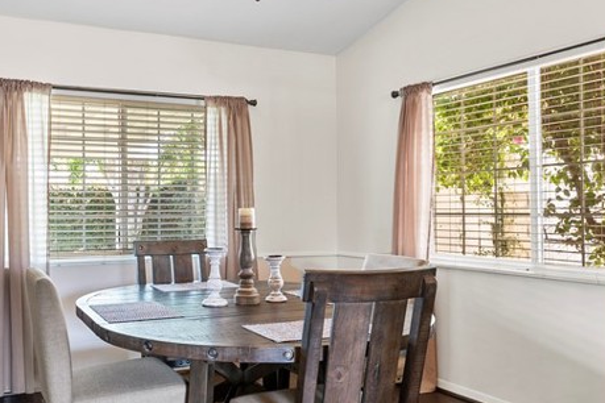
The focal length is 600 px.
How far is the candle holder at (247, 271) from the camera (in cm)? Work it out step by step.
Opposite edges: (248, 228), (247, 305)
Real size ≈ 36.1 cm
Size in pixels = √((248 - 247)² + (305 - 228)²) = 77 px
Distance from the camera = focal length · real size / size in pixels = 600 · 36.1 / 77 = 281.3 cm
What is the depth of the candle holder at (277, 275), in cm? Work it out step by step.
Opposite edges: (275, 254), (275, 302)
Real size ≈ 23.7 cm
Size in pixels = 302 - 254 = 48 px
Distance from the camera = focal length · real size / size in pixels = 600 · 23.7 / 48 = 296.2 cm
